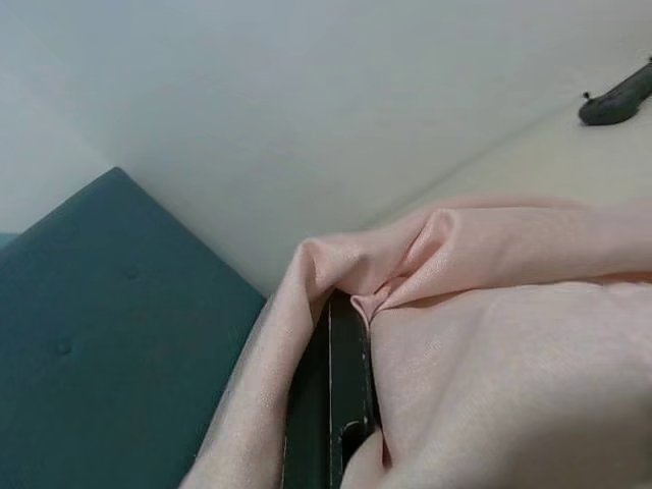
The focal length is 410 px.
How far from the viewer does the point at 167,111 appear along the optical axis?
86.2cm

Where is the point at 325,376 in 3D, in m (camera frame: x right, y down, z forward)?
(0.000, 0.024, 0.071)

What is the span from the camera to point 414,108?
79.9 centimetres

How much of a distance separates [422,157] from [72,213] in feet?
2.33

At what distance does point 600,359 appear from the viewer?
0.249 ft

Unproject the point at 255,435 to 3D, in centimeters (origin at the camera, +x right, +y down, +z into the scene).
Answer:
(-1.2, 3.2, 6.7)

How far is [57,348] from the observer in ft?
2.34

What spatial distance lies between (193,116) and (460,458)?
2.933 feet

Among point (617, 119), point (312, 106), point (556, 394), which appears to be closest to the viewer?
point (556, 394)

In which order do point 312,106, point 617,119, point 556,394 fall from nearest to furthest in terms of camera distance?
point 556,394
point 617,119
point 312,106

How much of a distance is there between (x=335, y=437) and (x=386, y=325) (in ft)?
0.09

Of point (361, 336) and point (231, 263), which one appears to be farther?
point (231, 263)

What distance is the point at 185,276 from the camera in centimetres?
96.0

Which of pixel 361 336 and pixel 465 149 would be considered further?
pixel 465 149

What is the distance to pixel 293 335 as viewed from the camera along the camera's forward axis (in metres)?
0.08

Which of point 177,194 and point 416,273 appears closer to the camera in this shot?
point 416,273

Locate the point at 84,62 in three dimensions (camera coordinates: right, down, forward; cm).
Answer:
(-48.8, -35.5, 83.0)

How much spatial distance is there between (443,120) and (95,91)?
0.72 meters

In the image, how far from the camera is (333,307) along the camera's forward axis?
89 millimetres

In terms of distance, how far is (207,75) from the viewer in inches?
31.95

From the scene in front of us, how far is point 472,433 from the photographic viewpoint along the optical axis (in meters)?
0.07

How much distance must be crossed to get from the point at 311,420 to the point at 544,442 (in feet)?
0.14

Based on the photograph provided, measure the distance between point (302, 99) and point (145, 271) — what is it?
491mm
